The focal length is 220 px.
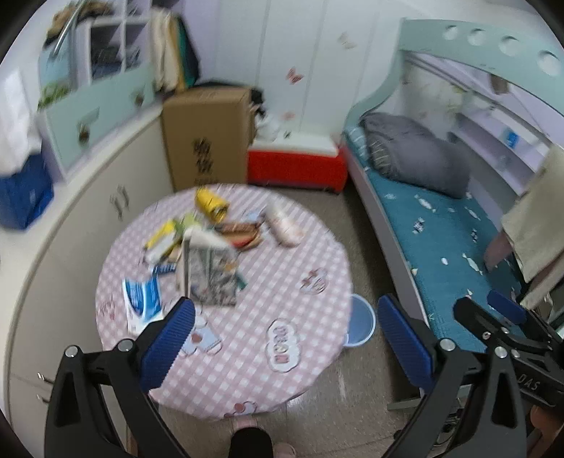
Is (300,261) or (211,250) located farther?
(300,261)

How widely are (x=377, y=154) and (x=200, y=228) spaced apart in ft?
4.268

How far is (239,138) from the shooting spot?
3.624 feet

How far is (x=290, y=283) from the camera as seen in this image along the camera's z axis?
44.0cm

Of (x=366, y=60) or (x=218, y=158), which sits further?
(x=366, y=60)

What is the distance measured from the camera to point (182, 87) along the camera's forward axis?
1038mm

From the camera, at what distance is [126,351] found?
0.199 feet

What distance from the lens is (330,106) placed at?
5.296ft

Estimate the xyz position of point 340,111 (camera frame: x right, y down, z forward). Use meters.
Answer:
(0.489, -0.992, 1.640)

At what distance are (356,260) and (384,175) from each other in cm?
60.3

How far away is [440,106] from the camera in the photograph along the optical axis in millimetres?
1461

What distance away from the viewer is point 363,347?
99.2cm

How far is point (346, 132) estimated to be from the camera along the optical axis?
1.718 m

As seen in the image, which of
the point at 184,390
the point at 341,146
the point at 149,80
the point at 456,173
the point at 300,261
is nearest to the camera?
the point at 184,390

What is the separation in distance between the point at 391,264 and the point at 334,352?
811mm

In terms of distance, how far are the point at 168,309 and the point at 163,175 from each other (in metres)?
1.030

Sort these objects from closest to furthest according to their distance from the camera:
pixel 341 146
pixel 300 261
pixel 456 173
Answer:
pixel 300 261, pixel 456 173, pixel 341 146

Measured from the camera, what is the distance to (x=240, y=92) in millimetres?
1062

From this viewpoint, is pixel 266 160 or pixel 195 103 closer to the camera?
pixel 195 103

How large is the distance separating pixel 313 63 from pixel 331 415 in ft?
7.263

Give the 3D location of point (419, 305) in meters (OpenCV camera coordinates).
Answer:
(0.566, 0.314, 0.752)

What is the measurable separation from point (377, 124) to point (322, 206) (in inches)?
31.79

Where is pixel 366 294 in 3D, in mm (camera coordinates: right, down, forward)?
(501, 389, 1221)
